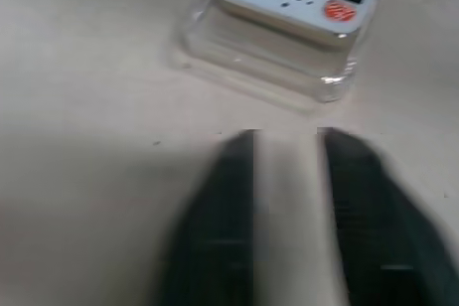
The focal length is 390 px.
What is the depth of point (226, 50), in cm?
14.1
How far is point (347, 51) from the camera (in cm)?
14.5
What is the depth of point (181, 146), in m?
0.119
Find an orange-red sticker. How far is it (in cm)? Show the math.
Position in the image: (338, 11)
Edges: (324, 10), (356, 10)
Span in the image = 356 - 324 = 32 px
Actual span ~ 1.2 cm
Depth = focal length * actual span / span in the image = 390 * 1.2 / 32 = 14.6 cm
